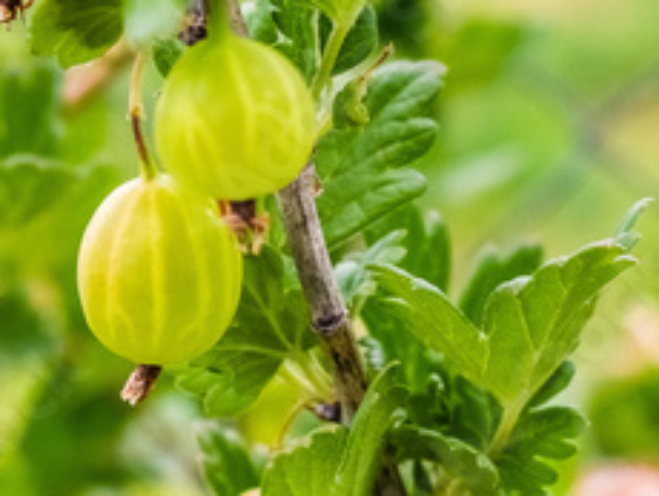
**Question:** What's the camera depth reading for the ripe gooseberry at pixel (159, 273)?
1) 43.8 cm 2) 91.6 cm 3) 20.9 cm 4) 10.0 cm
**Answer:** 3)

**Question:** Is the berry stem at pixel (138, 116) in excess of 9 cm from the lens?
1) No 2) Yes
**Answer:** 2)

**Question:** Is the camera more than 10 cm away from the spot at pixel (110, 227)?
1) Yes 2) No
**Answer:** 1)

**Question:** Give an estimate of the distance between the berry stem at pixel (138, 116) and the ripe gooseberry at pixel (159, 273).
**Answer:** 1.8 cm

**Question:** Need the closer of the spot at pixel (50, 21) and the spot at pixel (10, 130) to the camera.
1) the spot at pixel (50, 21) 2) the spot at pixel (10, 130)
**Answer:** 1)

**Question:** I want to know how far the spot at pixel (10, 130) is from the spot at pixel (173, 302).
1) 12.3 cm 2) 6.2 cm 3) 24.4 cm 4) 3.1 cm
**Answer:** 1)

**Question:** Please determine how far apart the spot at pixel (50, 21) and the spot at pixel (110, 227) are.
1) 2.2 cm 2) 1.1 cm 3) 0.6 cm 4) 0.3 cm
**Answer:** 1)

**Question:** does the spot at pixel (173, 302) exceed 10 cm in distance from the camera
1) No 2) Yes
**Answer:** 2)

